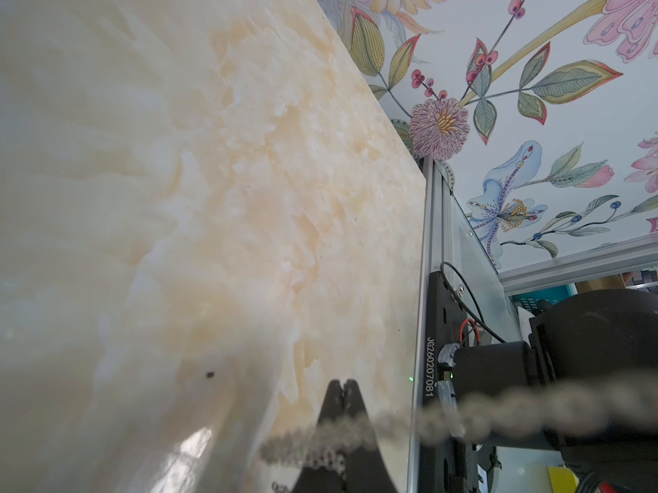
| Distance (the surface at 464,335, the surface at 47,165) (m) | 0.305 |
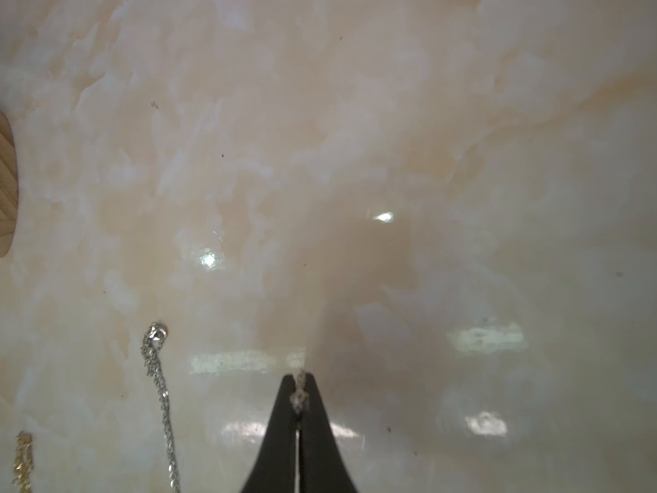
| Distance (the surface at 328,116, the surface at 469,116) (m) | 0.052 |
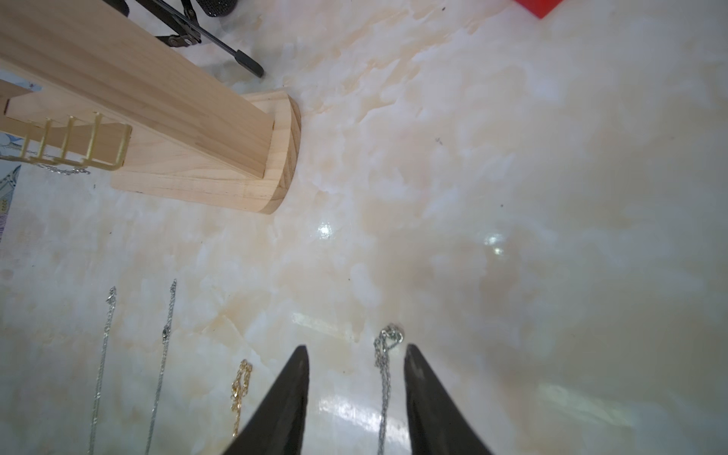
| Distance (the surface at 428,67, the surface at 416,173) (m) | 0.063 |
